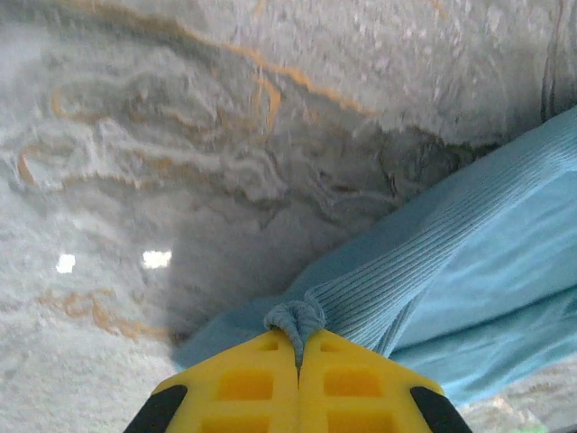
- In this photo, does the spot at pixel (226, 109) lie less than 6 centimeters from the point the shot was taken from?
- no
- Guess how far the spot at pixel (429, 152) is from the lens. I need it in cm. Round it.
- 17 centimeters
- how far away is the spot at pixel (36, 77) from the camera in this shot
I need it in cm. Round it.
- 11 centimeters
- How far away does the spot at pixel (6, 319) sit from the point where this was shot in cm? Round it.
- 14 centimeters
- Tell me the distance from the camera to the spot at pixel (415, 317). I need it in cm. Round it.
- 22 centimeters
- The spot at pixel (342, 111) — depth in cm? Round it.
- 15 centimeters
- So is the spot at pixel (544, 291) further from the camera than 10 centimeters, would you say?
- yes
- Estimate how far the spot at pixel (226, 109) lies from the spot at pixel (342, 111) in the physical scene. I need it in cm. Round it.
- 5 centimeters
